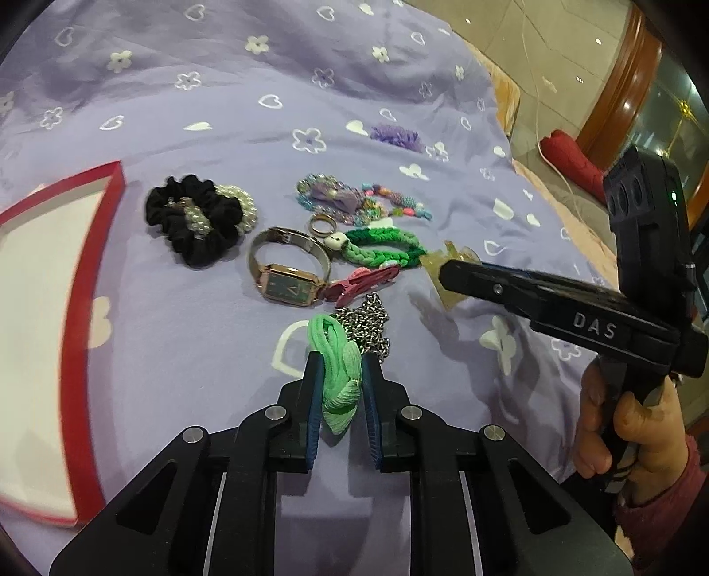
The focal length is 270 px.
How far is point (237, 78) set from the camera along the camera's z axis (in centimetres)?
32.5

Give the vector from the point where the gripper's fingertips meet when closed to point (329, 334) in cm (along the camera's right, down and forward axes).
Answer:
(-0.6, -1.4, 0.6)

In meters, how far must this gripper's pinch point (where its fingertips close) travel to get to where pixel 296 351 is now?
0.03

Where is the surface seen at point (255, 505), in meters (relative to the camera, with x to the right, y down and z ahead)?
(-0.019, 0.047, 0.044)

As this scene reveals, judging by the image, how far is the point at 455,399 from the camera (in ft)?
0.46

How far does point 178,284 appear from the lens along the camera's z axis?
0.508ft

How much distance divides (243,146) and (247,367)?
24.2cm

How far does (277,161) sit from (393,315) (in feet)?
0.65

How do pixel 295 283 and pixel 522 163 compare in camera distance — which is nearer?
pixel 295 283

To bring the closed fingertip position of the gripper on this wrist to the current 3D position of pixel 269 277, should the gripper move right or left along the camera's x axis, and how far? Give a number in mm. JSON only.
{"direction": "left", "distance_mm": 43}

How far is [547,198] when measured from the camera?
74.2 cm

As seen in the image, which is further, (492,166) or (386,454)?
(492,166)

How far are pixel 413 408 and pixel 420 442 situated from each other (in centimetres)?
1.5

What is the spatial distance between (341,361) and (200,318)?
87 mm

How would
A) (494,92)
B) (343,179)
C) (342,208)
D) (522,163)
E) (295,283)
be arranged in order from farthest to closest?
(522,163) → (494,92) → (343,179) → (342,208) → (295,283)

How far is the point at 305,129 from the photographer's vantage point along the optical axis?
0.29m

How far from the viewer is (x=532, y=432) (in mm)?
142

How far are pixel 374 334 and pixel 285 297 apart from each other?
6.0cm

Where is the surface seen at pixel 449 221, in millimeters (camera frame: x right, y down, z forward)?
(121, -79, 283)

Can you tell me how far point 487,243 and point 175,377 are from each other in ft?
1.04

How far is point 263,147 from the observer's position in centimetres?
26.6

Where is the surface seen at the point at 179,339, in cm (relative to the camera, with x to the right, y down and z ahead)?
(-9.2, 2.7, 13.4)

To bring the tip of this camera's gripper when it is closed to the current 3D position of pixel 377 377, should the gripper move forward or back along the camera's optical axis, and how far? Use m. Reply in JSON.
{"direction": "back", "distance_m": 0.027}

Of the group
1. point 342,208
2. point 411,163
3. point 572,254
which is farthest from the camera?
point 572,254

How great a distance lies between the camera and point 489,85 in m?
0.55

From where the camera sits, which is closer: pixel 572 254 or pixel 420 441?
pixel 420 441

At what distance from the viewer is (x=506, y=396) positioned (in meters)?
0.15
